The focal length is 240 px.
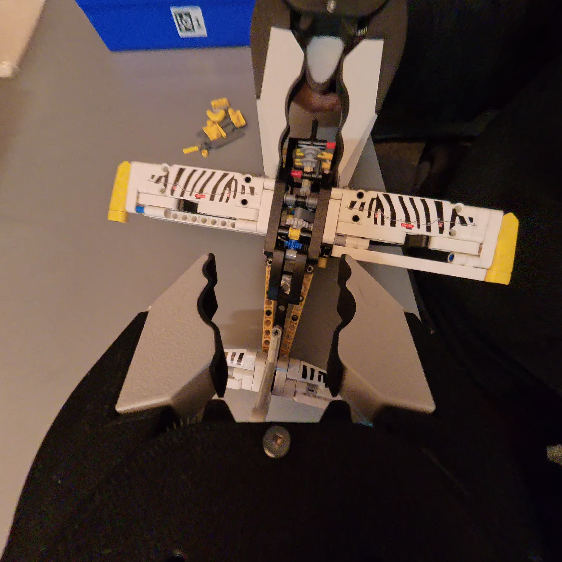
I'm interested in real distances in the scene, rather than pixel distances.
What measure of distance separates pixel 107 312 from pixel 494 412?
43.8 centimetres

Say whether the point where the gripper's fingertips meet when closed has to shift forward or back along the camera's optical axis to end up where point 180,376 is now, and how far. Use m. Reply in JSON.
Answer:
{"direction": "back", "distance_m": 0.086}

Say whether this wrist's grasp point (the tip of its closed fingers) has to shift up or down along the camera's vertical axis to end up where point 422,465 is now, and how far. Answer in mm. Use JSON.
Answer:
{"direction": "down", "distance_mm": 51}

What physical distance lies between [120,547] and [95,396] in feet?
0.12

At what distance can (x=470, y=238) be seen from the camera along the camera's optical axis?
0.500 feet

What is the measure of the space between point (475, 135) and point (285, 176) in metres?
0.40

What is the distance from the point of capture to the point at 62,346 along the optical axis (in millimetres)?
234

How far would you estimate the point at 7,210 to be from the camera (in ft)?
0.92

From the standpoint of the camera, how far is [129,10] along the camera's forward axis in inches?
12.43

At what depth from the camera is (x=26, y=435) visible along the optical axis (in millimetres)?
212

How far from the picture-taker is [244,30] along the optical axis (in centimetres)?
34.3

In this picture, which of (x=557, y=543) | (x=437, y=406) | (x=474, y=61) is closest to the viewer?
(x=437, y=406)

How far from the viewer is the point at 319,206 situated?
16.4cm

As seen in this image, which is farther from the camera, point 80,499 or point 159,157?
point 159,157

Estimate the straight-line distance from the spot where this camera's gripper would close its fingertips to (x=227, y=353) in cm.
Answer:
8.2

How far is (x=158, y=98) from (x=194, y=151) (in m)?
0.11

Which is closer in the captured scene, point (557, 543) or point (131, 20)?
point (557, 543)

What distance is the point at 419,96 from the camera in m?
0.30

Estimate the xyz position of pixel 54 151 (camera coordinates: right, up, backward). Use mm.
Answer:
(-293, 168, -306)

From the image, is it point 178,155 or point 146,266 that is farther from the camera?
point 178,155

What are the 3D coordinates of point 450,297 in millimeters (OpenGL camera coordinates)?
(193, -19, -269)

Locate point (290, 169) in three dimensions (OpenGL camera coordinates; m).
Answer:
(0.007, 0.086, -0.181)

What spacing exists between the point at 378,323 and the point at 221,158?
29.7 cm

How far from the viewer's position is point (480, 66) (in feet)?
0.86

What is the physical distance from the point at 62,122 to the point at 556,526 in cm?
70.2

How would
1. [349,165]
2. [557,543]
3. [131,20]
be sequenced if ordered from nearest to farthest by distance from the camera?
1. [349,165]
2. [557,543]
3. [131,20]

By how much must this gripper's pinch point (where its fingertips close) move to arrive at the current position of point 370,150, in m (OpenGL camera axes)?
(0.114, 0.152, -0.148)
